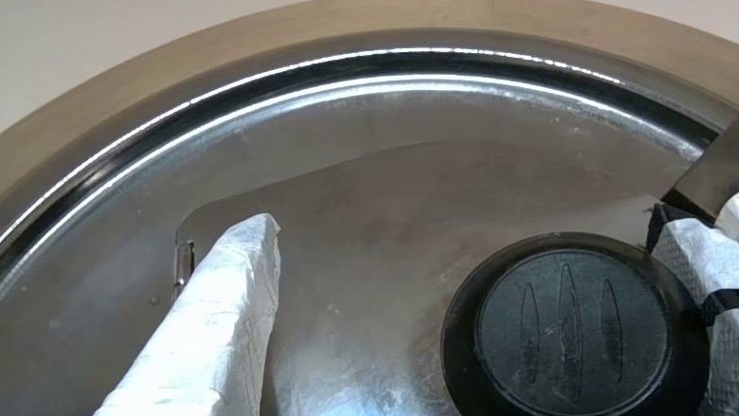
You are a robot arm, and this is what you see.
1. Which is closer to the camera if you compare the spot at pixel [97, 13] and the spot at pixel [410, 266]?
The spot at pixel [410, 266].
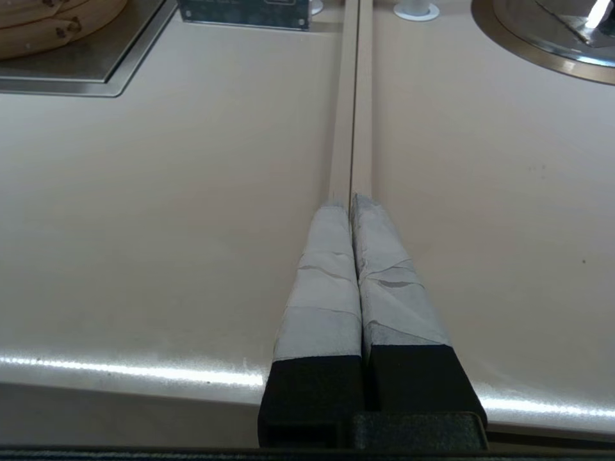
2. Which is closer to the camera if you compare the spot at pixel [170, 358] and the spot at pixel [167, 262]?
The spot at pixel [170, 358].
